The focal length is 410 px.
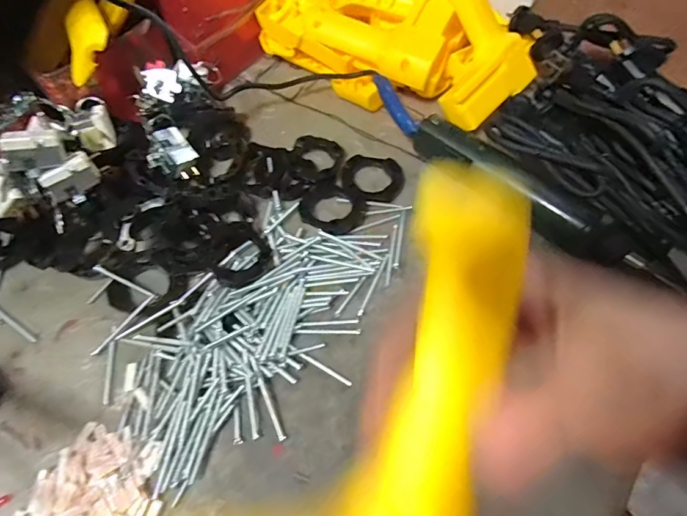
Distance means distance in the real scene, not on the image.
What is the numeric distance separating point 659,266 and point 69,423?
18.22 inches

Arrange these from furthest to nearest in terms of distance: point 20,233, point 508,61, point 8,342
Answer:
point 508,61 > point 20,233 > point 8,342

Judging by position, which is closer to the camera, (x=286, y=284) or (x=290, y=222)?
(x=286, y=284)

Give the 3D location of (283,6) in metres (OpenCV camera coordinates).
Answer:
(-0.069, -0.283, 0.464)

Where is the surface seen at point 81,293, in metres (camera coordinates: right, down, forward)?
(-0.218, 0.030, 0.336)

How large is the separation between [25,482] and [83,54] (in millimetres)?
321

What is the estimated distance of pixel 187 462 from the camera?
0.27 metres

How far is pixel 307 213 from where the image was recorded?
1.217ft

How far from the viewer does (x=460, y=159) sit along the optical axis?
38.3 cm

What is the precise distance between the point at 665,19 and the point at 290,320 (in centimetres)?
49.3

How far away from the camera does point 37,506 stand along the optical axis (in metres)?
0.26

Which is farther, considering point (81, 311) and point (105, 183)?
point (105, 183)

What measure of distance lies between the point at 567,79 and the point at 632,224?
0.15 metres

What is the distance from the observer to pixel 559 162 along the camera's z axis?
357 millimetres

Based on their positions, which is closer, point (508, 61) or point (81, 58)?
point (81, 58)

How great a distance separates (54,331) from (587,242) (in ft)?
1.44

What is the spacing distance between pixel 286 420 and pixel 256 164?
0.783 feet

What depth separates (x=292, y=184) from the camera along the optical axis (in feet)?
1.29

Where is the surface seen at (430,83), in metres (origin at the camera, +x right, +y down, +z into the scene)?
(0.089, -0.179, 0.431)

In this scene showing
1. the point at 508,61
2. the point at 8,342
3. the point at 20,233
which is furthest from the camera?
the point at 508,61

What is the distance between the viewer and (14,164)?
12.32 inches

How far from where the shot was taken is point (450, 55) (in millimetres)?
445

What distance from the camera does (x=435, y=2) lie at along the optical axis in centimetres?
41.2
